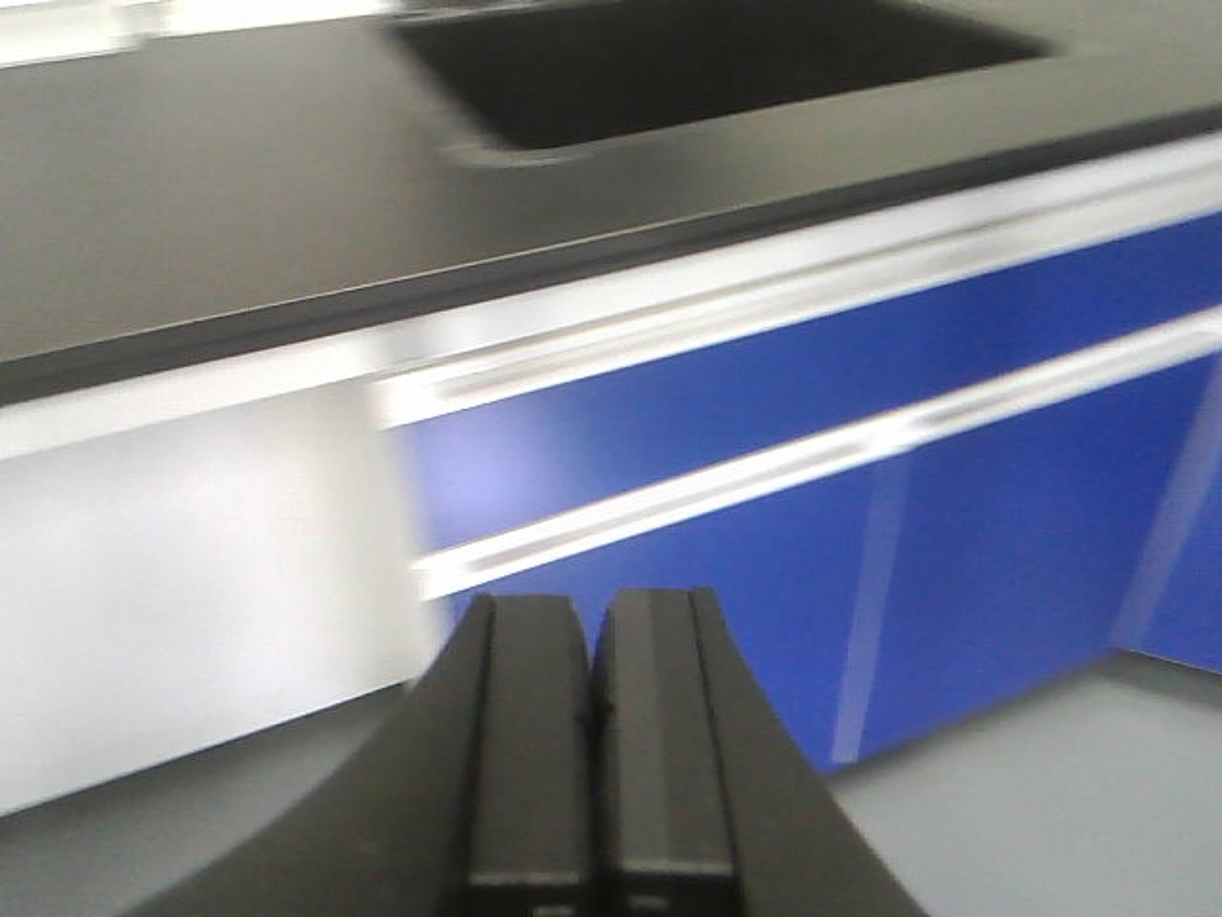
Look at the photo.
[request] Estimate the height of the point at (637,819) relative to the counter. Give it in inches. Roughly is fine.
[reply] 6
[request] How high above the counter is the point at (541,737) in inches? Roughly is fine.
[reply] 6
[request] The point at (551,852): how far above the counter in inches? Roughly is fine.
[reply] 6
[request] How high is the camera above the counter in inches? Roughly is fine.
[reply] 9
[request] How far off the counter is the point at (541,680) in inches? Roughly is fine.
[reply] 6
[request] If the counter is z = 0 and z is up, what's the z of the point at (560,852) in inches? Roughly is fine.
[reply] 6
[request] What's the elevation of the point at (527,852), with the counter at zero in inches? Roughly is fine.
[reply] 6
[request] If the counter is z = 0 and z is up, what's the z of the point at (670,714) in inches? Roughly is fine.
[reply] 6
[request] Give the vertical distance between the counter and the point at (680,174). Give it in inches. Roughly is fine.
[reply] 0
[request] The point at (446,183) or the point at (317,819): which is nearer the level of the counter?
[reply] point at (446,183)
